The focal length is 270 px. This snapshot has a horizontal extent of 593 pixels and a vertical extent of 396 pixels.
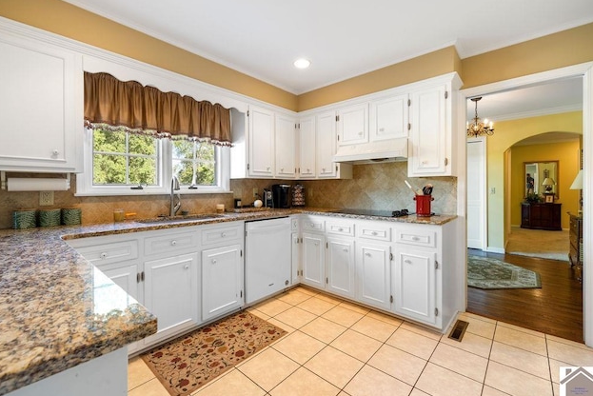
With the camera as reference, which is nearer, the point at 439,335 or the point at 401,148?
the point at 439,335

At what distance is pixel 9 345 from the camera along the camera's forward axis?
0.51m

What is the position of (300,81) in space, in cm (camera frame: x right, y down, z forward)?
(5, -153, 355)

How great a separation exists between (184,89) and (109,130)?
77 centimetres

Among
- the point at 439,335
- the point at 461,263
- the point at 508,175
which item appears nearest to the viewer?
the point at 439,335

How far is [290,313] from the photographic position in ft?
9.01

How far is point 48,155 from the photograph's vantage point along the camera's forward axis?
1900mm

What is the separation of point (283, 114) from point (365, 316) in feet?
8.72

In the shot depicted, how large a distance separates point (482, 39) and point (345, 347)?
301 centimetres

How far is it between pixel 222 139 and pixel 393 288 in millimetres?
2400

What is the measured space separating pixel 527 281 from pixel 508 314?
4.32 feet

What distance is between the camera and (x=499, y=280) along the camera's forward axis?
11.9 ft

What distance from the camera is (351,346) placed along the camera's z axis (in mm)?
2201

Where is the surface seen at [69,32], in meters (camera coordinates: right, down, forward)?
(-1.68, -1.22, 2.01)

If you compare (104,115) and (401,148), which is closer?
(104,115)

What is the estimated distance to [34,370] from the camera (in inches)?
18.2

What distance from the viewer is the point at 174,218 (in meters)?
2.63

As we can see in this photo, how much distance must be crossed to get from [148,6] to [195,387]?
9.09 feet

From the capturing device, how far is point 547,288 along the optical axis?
3343 mm

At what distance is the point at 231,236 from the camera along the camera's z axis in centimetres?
264

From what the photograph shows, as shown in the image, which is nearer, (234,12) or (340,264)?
(234,12)

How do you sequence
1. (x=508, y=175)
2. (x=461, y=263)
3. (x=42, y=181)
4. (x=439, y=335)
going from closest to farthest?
1. (x=42, y=181)
2. (x=439, y=335)
3. (x=461, y=263)
4. (x=508, y=175)

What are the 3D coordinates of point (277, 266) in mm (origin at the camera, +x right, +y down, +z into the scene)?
(-217, 777, 3100)
